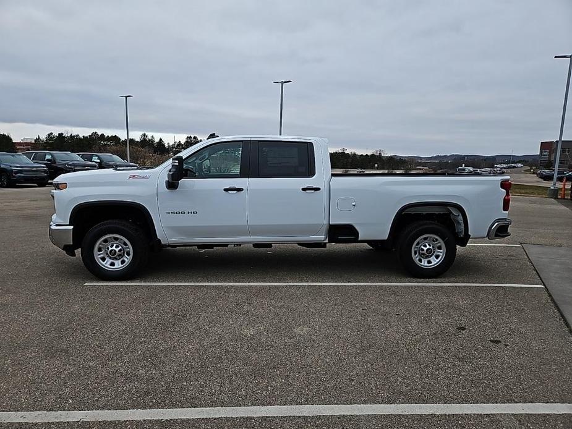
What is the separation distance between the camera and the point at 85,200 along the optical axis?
563 cm

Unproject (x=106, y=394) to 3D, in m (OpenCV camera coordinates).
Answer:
(-1.30, 1.30, 3.17)

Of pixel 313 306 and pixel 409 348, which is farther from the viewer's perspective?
pixel 313 306

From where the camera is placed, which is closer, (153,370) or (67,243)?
(153,370)

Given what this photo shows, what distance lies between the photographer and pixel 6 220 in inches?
436

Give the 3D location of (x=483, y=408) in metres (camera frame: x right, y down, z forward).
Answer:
(1.37, 1.35, 3.04)

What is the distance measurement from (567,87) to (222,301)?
22.4m

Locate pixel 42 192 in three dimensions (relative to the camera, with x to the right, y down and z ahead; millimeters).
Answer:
(-10482, -944, 18891)

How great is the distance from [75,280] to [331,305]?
3448mm

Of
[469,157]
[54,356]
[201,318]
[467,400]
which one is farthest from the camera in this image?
[469,157]

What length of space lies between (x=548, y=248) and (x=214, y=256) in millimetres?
6292

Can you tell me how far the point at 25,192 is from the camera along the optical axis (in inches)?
732

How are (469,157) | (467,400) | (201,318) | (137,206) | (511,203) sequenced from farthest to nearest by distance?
(511,203) → (469,157) → (137,206) → (201,318) → (467,400)

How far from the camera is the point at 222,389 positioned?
326cm

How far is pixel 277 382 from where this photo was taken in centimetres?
336

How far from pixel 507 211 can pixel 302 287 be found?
303 centimetres

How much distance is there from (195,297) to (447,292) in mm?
3147

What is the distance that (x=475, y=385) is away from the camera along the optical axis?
11.0 ft

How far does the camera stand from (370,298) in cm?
526

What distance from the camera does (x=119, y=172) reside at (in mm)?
5770

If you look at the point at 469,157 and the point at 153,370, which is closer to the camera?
the point at 153,370

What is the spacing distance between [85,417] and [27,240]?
22.4 feet

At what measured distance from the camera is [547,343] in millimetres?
4102
